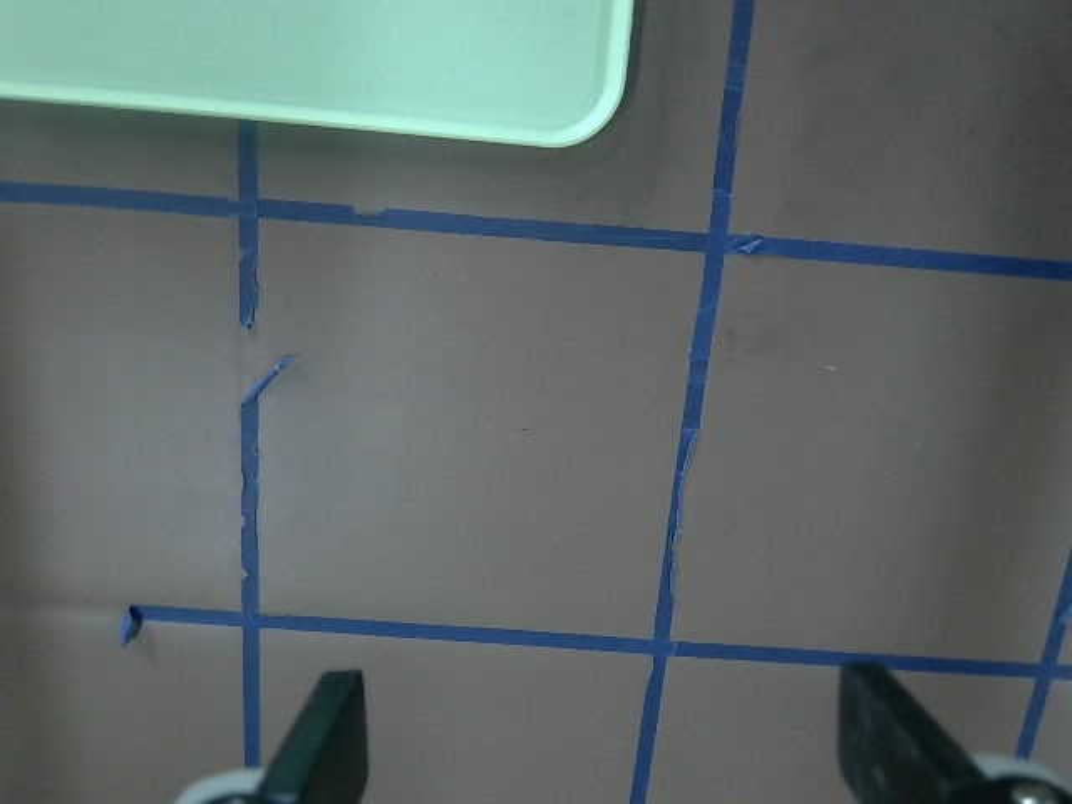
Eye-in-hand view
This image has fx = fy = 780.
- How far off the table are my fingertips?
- Around 10.8 inches.
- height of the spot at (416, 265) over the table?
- Around 0.0 inches.
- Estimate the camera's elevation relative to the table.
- Around 16.3 inches.
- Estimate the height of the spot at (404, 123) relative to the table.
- Around 0.7 inches.
